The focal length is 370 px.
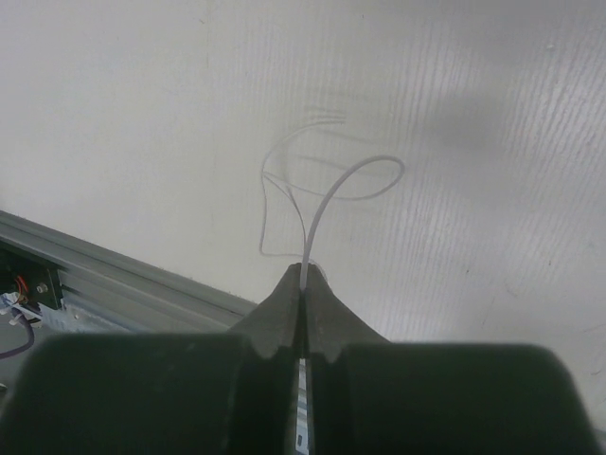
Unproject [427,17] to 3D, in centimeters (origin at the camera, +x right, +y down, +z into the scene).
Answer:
(6.8, -12.2, 21.3)

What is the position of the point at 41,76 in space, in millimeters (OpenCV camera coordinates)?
(-259, -145, 347)

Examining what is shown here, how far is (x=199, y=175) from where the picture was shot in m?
0.32

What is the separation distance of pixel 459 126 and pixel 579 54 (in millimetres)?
65

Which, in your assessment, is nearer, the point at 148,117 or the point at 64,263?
the point at 148,117

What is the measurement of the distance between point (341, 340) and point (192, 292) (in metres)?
0.33

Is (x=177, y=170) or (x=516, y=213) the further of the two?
(x=177, y=170)

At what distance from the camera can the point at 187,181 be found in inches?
12.66

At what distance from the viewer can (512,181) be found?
0.730 ft

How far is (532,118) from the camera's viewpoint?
20.9 centimetres

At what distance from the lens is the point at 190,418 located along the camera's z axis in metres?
0.03

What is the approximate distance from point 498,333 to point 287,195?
18.3 cm

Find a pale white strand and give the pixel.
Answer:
(355, 175)

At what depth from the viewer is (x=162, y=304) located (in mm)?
396

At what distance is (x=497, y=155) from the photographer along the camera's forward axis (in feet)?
0.73

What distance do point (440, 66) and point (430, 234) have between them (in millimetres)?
106

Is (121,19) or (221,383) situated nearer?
(221,383)

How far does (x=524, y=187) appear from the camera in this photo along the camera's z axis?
22.1cm
